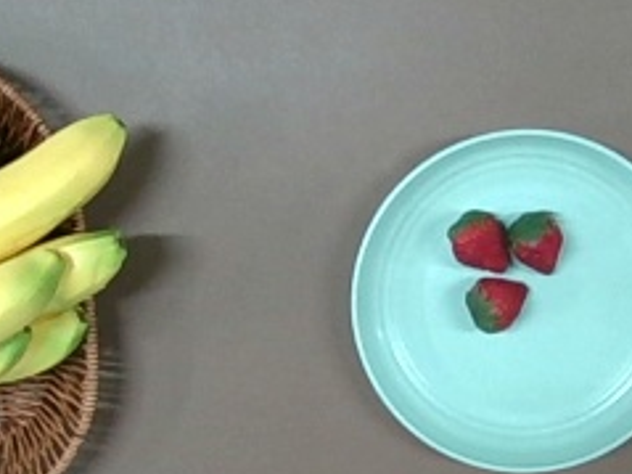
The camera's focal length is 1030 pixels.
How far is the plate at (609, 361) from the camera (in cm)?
60.1
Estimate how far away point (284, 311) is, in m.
0.620
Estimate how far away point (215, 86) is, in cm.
59.5
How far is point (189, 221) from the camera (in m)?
0.611
